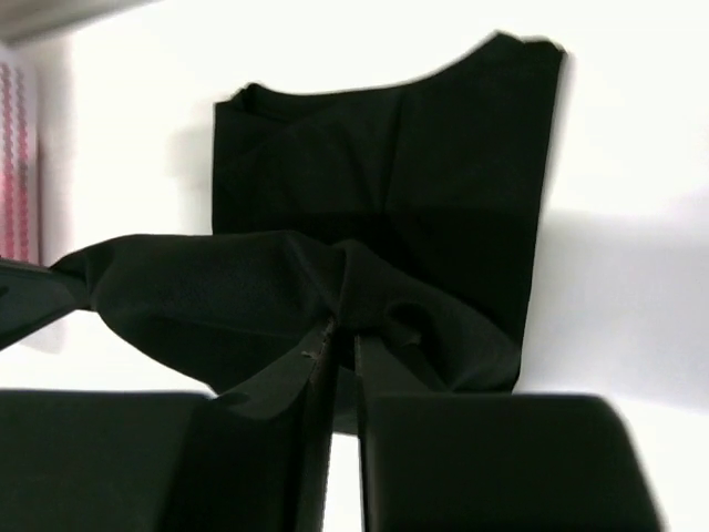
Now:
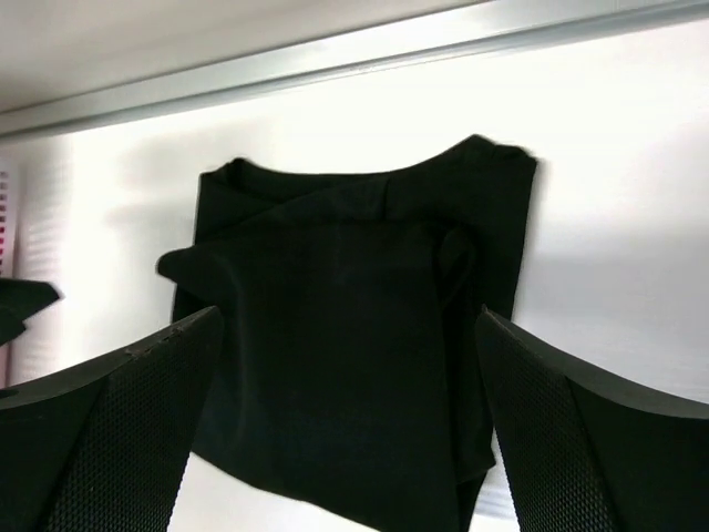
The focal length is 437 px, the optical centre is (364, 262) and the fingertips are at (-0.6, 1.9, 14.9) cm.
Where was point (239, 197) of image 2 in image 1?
[256, 120]
